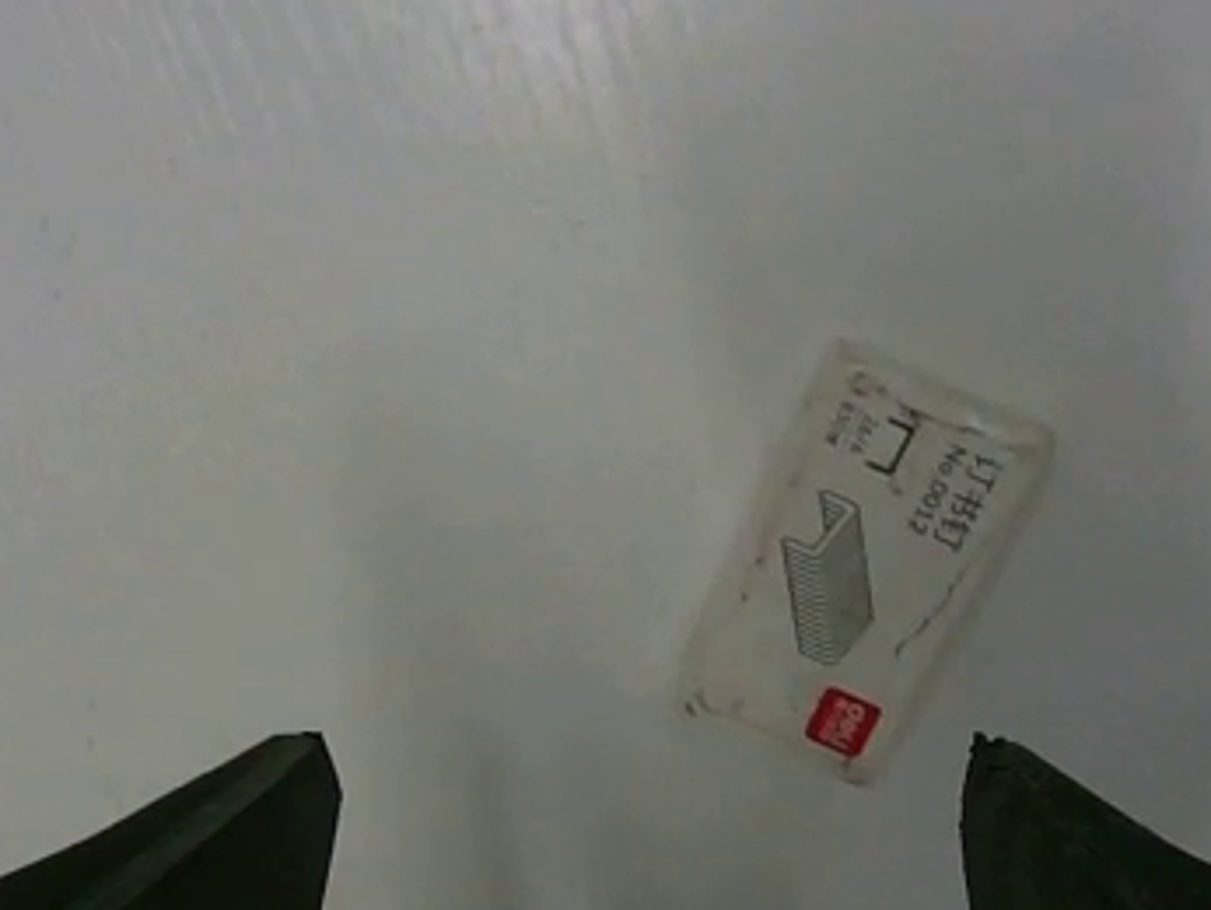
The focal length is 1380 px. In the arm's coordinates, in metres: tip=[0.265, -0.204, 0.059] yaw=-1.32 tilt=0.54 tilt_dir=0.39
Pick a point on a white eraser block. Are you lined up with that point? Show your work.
White eraser block: pixel (901, 484)
Going straight down, the gripper lands at: (681, 611)
Gap right in the image ≈ 0.031 m
Gap up in the image ≈ 0.019 m
Image right, in the arm's axes = (cos(yaw), sin(yaw)) = (cos(-1.32), sin(-1.32)) = (0.248, -0.969)
Image up, in the arm's axes = (-sin(yaw), cos(yaw)) = (0.969, 0.248)
Move = gap right × image right + gap up × image up = 0.031 × (0.248, -0.969) + 0.019 × (0.969, 0.248) = (0.026, -0.025) m
Goal = tip + move = (0.265, -0.204) + (0.026, -0.025) = (0.291, -0.229) m
Distance to move = √(0.026² + (-0.025)²) = 0.036 m
Lined up (within 0.02 m)? 0.036 ≥ 0.02, so no
